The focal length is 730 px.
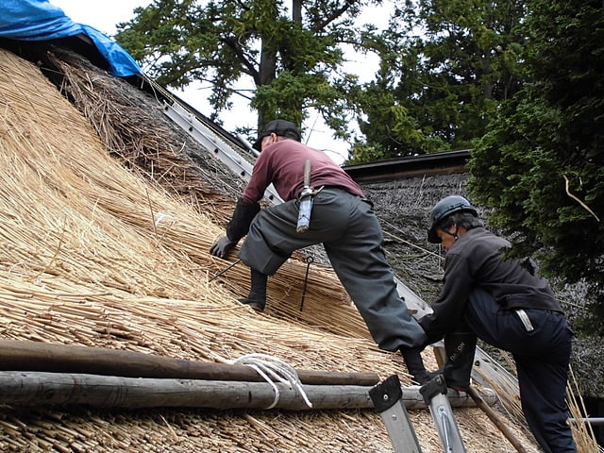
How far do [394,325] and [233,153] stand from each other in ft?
6.95

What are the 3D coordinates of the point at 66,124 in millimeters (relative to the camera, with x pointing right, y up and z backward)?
(-1273, 554, -3932)

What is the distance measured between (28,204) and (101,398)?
1347 mm

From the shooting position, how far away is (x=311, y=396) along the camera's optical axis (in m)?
2.17

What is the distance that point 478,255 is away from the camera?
285cm

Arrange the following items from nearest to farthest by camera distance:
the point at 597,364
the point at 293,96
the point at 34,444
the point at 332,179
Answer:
1. the point at 34,444
2. the point at 332,179
3. the point at 597,364
4. the point at 293,96

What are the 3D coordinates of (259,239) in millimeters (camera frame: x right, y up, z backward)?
(-173, -51, -2938)

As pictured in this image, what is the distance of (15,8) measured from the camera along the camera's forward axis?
444cm

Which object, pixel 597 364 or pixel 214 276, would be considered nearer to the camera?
pixel 214 276

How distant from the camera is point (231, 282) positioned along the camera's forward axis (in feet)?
9.95

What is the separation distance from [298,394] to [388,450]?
1.40 feet

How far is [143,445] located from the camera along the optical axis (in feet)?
5.13

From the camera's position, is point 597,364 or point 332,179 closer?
point 332,179

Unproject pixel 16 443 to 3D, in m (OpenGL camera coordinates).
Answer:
(-0.52, -0.40, -1.33)

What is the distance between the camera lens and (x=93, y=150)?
3822mm

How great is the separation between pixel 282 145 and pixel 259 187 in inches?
8.0

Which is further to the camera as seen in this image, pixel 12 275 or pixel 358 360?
pixel 358 360

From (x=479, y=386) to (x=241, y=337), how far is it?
151cm

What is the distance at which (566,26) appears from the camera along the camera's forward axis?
169 centimetres

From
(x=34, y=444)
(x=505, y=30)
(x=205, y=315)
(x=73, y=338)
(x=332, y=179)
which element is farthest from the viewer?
(x=505, y=30)

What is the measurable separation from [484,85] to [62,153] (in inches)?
382

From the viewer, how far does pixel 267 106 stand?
30.9 feet

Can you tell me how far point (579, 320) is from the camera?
202 cm
